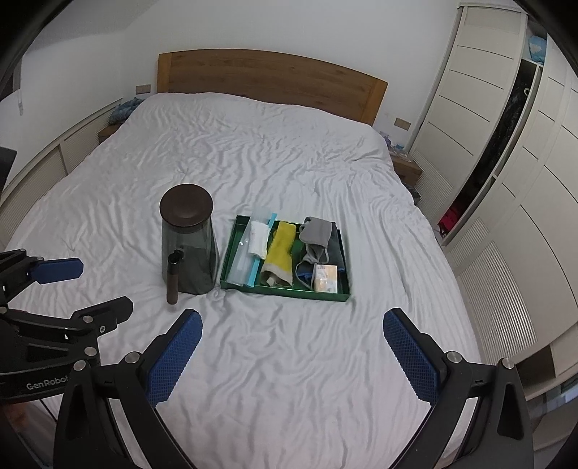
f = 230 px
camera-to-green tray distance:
47 centimetres.
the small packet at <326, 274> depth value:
50 centimetres.
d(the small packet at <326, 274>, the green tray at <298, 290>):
8 centimetres.
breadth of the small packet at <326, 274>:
5 centimetres.
